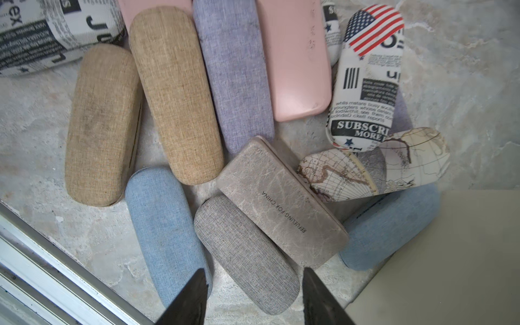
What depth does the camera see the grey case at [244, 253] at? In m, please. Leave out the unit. 0.209
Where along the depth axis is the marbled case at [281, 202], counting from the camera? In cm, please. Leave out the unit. 19.9
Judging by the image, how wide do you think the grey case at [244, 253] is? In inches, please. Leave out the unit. 2.4
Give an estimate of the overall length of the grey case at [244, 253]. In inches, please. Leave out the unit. 6.2
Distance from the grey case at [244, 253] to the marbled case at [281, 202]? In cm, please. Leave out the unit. 7.0
